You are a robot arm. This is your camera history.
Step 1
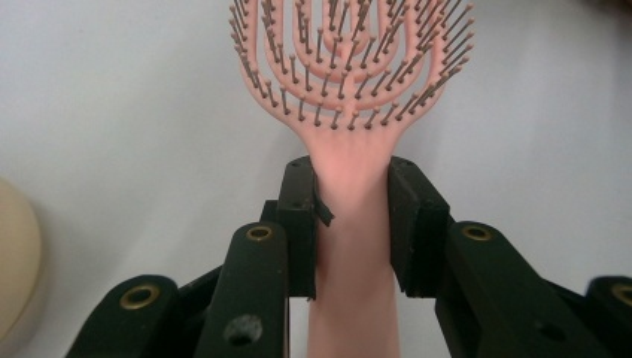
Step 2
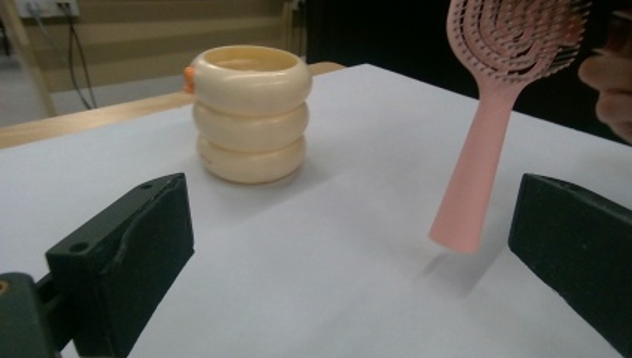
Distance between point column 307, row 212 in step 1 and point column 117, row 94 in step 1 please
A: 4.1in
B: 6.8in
B
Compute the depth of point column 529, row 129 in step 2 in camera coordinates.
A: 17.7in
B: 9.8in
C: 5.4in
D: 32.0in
A
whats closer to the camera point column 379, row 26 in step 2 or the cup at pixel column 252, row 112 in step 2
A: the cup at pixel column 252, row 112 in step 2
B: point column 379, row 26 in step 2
A
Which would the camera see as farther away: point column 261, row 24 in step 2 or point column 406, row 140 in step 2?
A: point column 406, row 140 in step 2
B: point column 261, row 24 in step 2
B
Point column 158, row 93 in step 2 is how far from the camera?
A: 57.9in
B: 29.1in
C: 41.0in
A
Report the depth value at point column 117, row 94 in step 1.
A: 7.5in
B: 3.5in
A
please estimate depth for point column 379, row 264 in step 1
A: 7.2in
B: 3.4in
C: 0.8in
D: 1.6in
B
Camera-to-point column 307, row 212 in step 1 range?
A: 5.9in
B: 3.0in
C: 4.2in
B
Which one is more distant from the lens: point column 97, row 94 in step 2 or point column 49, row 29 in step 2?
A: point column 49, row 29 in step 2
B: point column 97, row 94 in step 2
B
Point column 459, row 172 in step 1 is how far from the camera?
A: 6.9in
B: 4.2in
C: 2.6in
A
